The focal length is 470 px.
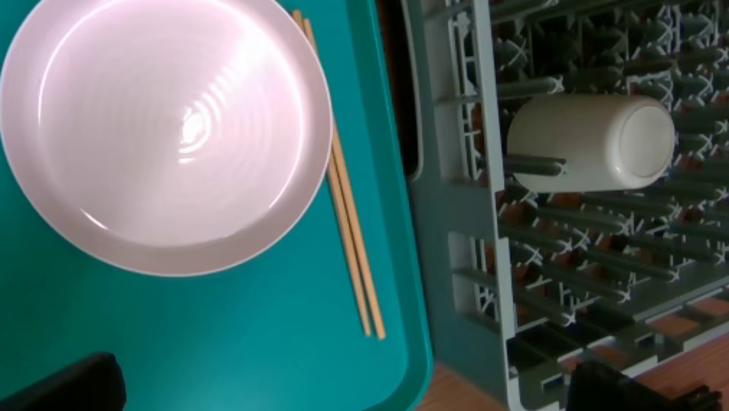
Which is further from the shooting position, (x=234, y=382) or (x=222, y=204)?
(x=234, y=382)

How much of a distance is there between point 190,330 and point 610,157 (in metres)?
0.290

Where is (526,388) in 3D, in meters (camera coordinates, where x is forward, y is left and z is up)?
(0.313, -0.108, -0.122)

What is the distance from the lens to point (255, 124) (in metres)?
0.307

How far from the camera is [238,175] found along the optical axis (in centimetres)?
30.6

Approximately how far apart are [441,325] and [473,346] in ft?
0.121

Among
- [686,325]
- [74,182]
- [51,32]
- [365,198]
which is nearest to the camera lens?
[51,32]

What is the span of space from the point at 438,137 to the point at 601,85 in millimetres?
180

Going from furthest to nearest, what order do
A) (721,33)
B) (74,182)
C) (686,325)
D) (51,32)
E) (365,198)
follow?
1. (721,33)
2. (686,325)
3. (365,198)
4. (74,182)
5. (51,32)

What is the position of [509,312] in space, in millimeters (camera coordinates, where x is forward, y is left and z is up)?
(292, -90, -66)

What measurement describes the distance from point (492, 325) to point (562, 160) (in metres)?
0.115

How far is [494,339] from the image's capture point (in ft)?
0.996

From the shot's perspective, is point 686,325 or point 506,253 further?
point 686,325

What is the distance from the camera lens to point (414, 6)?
0.300 m

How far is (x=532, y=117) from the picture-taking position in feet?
1.118

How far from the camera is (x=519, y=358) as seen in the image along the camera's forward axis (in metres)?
0.373

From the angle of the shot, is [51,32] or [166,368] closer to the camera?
[51,32]

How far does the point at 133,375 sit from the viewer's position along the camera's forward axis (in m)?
0.300

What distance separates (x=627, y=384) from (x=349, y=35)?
29.4 centimetres

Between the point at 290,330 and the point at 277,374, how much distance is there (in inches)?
1.32

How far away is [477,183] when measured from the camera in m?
0.288

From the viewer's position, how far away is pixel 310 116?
1.030ft

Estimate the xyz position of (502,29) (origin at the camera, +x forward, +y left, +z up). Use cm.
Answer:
(36.7, -10.6, 13.6)
